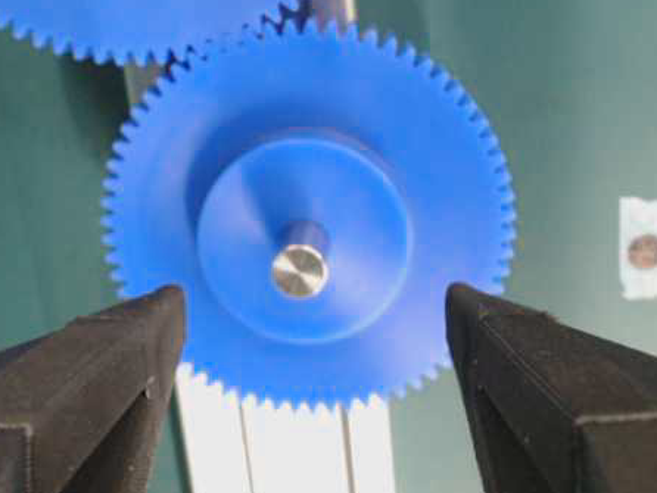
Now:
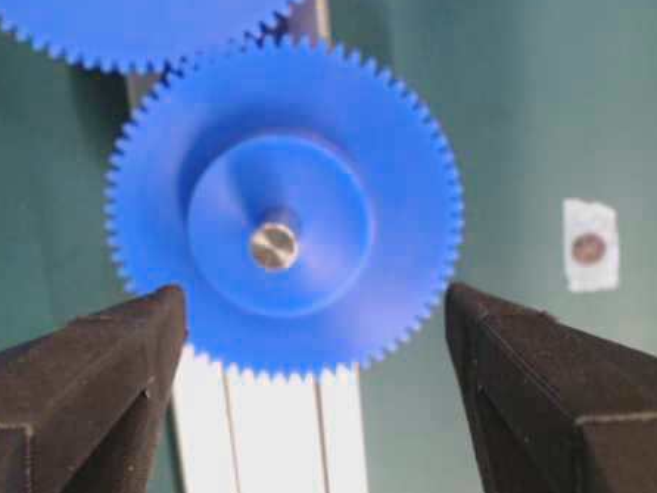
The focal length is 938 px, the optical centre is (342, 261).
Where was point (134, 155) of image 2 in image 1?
[134, 159]
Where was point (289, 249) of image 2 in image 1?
[317, 273]
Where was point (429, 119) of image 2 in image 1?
[477, 116]
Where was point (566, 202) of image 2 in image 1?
[623, 200]
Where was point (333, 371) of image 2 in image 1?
[364, 400]
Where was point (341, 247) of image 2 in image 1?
[375, 266]
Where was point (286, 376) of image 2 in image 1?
[311, 406]
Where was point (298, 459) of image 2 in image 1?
[325, 491]
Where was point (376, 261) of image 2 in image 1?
[415, 279]
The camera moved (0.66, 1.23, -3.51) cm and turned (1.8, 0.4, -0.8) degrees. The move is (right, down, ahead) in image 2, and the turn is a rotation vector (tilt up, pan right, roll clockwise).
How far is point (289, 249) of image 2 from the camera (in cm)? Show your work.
In image 1: (317, 273)
Lens distortion: small
Without the rotation = (317, 273) rotated by (-1.8, -0.4, 0.8) degrees = (310, 302)
Disparity in y = 302 - 249 = 53 px
Pixels from centre = 302 - 261 = 41 px
Depth = (focal length · move down - pixels from centre · move ahead) / disparity = (938 · 1.23 - 41 · (-3.51)) / 53 = (1153.74 - (-143.91)) / 53 = 1297.65 / 53 = 24.5 cm
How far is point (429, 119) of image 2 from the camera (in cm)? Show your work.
In image 1: (477, 116)
Lens distortion: small
Without the rotation = (477, 116) rotated by (-1.8, -0.4, 0.8) degrees = (472, 148)
Disparity in x = 472 - 429 = 43 px
Pixels from centre = 472 - 342 = 130 px
Depth = (focal length · move right - pixels from centre · move ahead) / disparity = (938 · 0.66 - 130 · (-3.51)) / 43 = (619.08 - (-456.3)) / 43 = 1075.38 / 43 = 25.0 cm
